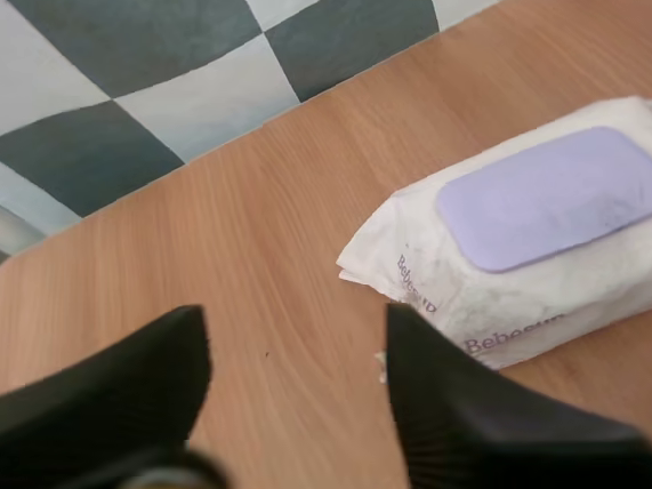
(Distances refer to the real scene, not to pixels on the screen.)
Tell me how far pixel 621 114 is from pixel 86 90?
415 mm

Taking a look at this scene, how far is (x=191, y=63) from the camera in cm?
39.8

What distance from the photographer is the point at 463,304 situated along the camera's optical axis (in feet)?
0.70

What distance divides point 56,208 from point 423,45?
16.55 inches

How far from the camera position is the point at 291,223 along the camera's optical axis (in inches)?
14.73

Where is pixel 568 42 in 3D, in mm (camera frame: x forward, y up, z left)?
(370, 175, -210)

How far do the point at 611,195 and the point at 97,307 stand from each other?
0.40 meters

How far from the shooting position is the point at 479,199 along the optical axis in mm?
231

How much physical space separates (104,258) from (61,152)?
11.3 cm

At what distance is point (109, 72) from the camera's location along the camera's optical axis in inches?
15.23

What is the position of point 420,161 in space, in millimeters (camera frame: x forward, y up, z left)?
(360, 68, -78)

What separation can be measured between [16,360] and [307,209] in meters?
0.29

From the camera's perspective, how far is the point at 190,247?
0.40 metres

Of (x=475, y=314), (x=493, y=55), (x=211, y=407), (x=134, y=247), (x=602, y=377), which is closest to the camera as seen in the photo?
(x=475, y=314)

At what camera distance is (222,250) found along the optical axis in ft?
1.26

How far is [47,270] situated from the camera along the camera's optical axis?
0.45 meters

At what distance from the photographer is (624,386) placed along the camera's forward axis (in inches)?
9.34

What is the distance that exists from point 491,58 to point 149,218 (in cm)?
35.4

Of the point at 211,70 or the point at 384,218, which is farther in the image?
the point at 211,70

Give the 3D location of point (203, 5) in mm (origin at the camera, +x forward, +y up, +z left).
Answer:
(370, 200, 102)

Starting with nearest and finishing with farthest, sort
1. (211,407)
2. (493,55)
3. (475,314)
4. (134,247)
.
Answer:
(475,314) < (211,407) < (493,55) < (134,247)

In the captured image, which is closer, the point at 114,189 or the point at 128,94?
the point at 128,94

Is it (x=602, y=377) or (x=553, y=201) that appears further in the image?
(x=602, y=377)
